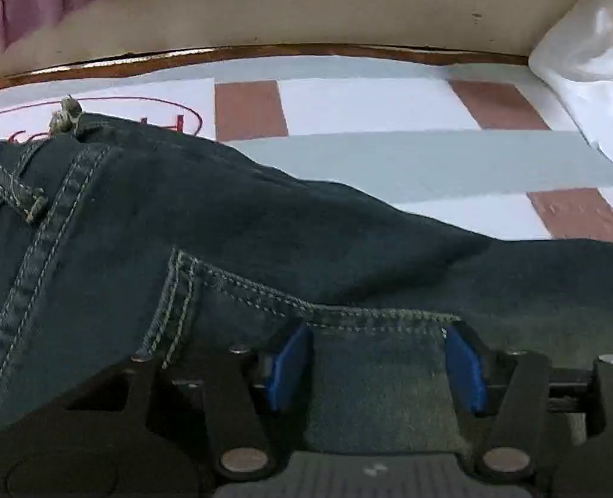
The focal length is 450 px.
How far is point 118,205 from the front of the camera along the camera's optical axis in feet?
0.526

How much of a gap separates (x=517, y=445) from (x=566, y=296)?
0.114m

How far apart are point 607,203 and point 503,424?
26.2 cm

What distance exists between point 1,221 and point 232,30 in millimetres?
241

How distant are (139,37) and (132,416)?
319mm

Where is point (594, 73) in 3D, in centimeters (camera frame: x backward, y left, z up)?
(-34.0, -27.2, 16.9)

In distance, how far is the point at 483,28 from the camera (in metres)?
0.347

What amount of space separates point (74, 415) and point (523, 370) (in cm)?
9.3

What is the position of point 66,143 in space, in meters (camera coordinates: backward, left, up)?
(-0.177, 0.109, 0.045)

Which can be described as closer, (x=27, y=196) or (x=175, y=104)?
(x=27, y=196)

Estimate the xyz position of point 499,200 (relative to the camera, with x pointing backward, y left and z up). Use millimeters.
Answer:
(-248, -114, 28)

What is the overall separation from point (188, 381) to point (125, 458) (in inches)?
1.27

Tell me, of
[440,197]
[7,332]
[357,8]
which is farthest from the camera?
[357,8]

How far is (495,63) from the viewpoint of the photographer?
35.9 centimetres

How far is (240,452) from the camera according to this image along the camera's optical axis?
0.068m

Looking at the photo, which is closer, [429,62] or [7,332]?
[7,332]

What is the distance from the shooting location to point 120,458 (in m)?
0.063

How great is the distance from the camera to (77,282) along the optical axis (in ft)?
0.463

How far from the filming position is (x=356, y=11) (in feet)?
1.055

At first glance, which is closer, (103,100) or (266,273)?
(266,273)

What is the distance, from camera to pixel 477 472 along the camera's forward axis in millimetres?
59

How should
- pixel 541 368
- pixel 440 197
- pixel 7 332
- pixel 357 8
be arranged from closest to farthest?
pixel 541 368 < pixel 7 332 < pixel 440 197 < pixel 357 8

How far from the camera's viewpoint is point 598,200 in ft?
0.839
